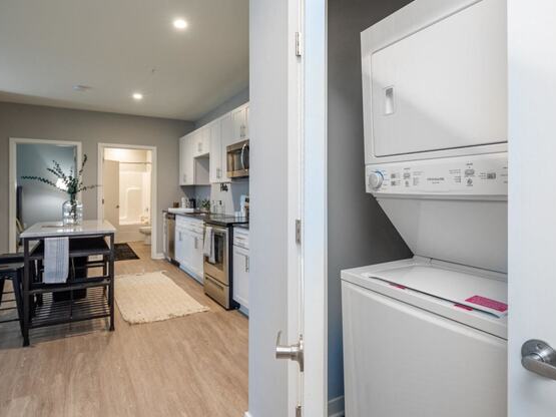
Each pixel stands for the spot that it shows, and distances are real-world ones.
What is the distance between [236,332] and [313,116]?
104 inches

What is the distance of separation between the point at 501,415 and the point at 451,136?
0.74m

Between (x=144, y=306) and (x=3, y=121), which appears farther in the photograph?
(x=3, y=121)

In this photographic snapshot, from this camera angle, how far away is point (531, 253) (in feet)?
2.03

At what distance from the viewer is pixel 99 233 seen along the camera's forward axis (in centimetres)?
290

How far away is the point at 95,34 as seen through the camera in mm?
3010

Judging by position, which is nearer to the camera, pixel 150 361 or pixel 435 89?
pixel 435 89

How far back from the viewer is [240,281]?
332cm

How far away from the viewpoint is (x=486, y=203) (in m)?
1.01

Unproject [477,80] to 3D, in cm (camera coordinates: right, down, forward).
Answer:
(56, -36, 96)

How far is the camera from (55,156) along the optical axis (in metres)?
7.65

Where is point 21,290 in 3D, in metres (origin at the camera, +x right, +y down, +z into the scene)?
(-2.32, 0.74, 2.99)

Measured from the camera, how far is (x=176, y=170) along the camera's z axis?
6.49 m

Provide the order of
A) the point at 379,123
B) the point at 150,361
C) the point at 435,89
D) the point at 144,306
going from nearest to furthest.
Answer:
the point at 435,89 → the point at 379,123 → the point at 150,361 → the point at 144,306

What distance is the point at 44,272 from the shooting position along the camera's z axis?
268 centimetres

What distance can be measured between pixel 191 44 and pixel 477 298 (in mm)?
3270

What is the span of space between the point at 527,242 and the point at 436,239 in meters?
0.65

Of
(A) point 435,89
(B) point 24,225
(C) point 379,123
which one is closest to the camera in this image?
(A) point 435,89

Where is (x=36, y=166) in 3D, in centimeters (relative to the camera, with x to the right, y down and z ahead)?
(-542, -93, 742)

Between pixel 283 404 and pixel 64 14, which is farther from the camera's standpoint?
pixel 64 14

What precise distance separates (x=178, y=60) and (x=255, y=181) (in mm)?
2659

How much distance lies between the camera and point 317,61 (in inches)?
27.6

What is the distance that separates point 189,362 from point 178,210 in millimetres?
3698
